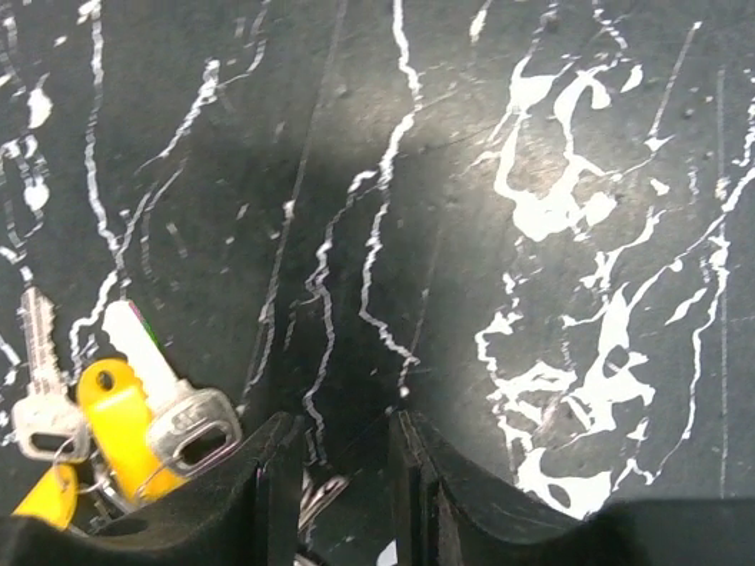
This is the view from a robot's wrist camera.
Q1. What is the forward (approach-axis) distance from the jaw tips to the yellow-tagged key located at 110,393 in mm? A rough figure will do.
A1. Moving straight along its axis, the tool tip reaches the level of the yellow-tagged key located at 110,393 after 11 millimetres.

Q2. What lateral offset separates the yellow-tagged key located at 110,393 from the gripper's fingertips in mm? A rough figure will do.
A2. Taken left-right from the claw, the yellow-tagged key located at 110,393 is located 63 millimetres to the left.

